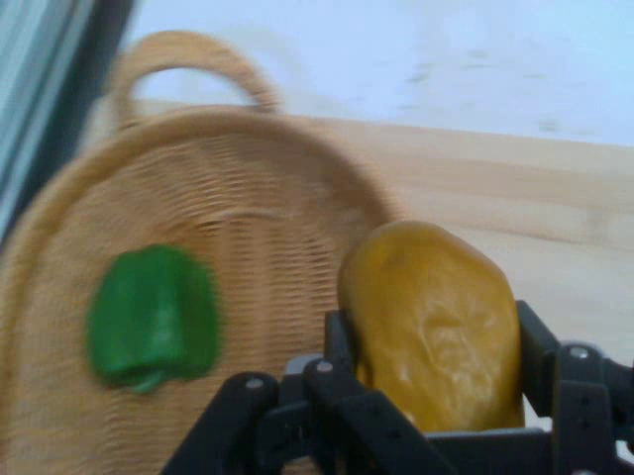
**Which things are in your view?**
I can see a wicker basket, a green pepper, a yellow-orange rounded object, and my black gripper fingers.

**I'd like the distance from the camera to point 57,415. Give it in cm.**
37.2

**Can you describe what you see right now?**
My gripper is holding a yellow-orange, rounded object above a pale wooden surface, next to a woven basket with a green pepper in it.

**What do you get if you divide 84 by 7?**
84 divided by 7 is 12.

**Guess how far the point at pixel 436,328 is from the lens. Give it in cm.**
15.3

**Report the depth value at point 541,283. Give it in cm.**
36.6

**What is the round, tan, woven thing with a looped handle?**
A basket

